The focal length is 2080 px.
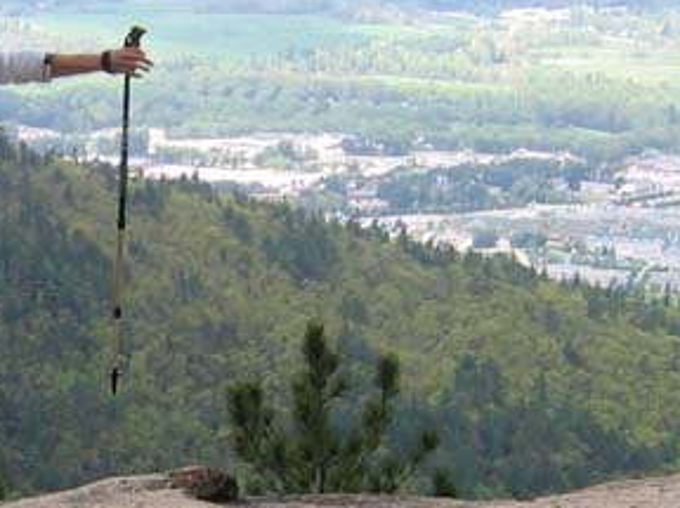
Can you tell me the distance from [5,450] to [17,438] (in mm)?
2502

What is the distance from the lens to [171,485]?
9.14m

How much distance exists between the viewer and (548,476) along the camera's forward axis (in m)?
53.1

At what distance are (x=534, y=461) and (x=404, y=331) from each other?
559 inches

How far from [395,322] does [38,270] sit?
40.8 feet

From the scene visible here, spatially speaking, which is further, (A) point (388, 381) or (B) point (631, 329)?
(B) point (631, 329)

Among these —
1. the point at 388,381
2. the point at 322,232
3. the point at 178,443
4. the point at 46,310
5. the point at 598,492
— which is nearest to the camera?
the point at 598,492

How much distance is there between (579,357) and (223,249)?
12.5 metres

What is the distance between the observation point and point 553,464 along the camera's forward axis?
5401 cm

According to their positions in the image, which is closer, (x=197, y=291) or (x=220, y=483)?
(x=220, y=483)

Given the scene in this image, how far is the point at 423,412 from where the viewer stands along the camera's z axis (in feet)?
184

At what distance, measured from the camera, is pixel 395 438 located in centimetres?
5021

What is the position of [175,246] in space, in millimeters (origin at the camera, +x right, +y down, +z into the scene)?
(-5438, -227, 68931)

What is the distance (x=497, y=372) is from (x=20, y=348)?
46.3ft

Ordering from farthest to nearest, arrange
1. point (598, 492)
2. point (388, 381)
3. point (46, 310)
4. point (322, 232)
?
point (322, 232) > point (46, 310) > point (388, 381) > point (598, 492)

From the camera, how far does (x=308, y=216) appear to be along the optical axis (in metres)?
78.6

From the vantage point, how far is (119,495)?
29.3 feet

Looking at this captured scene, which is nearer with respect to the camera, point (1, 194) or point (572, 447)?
point (572, 447)

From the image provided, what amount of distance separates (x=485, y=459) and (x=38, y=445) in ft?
38.1

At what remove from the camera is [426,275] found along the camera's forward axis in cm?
7299

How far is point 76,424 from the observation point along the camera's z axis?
52991 mm

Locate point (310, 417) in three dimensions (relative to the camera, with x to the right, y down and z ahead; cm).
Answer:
(-22, 122, 1570)

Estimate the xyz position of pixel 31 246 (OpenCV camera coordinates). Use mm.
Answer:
(-9544, -205, 64141)
